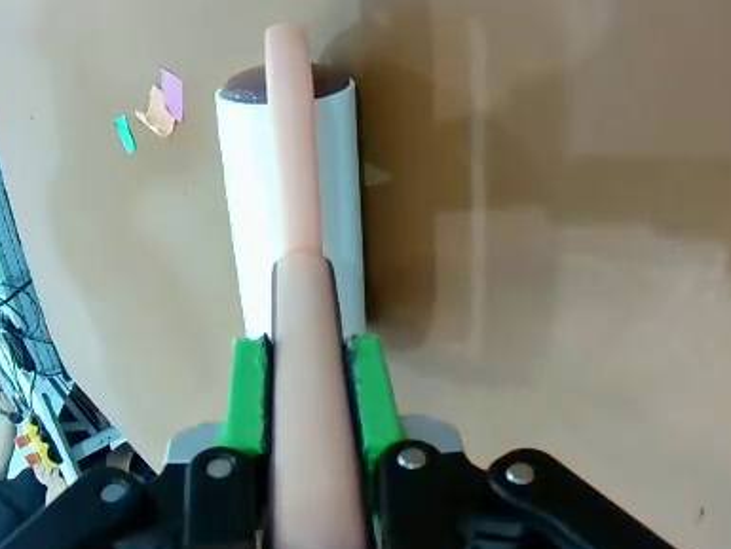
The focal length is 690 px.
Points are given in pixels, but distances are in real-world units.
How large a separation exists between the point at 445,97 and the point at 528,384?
0.088m

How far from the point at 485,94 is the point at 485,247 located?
4.5cm

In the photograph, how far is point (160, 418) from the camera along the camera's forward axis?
518 mm

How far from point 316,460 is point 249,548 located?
0.087 feet

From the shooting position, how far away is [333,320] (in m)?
0.156

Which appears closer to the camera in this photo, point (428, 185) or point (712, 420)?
point (712, 420)

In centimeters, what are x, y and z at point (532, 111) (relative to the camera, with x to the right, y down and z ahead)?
(4.3, -4.1, 16.8)

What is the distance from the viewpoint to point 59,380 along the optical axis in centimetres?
177.6

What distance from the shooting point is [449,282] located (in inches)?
8.46

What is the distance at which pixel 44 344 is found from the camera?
170.6 cm

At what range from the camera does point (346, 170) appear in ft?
0.656

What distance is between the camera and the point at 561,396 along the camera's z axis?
19.5 centimetres

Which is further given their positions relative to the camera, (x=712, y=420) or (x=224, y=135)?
(x=224, y=135)

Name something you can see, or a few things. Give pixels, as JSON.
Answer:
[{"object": "roller", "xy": [329, 192]}]

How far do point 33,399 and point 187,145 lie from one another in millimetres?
1713

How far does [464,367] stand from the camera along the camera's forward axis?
22.4 centimetres

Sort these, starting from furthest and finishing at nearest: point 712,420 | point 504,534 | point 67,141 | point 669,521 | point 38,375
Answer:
point 38,375
point 67,141
point 669,521
point 712,420
point 504,534

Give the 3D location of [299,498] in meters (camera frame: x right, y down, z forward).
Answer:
(-0.011, 0.039, 0.115)
